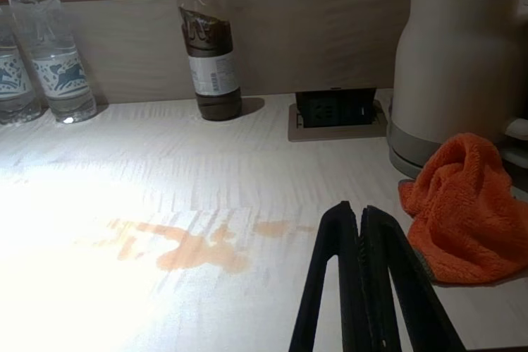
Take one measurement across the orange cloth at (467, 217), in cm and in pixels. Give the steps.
Actual size ~ 11.4 cm
Edges: (427, 161), (510, 276)
Size in pixels = sqrt((510 - 427)**2 + (276 - 161)**2) = 142 px
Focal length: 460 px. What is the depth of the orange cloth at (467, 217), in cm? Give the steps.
Distance = focal length * actual size / size in pixels = 460 * 11.4 / 142 = 36.9 cm
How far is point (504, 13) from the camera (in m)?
0.358
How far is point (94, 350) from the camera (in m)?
0.324
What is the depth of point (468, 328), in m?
0.326
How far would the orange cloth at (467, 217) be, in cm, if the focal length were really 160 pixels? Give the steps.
Distance = focal length * actual size / size in pixels = 160 * 11.4 / 142 = 12.8 cm
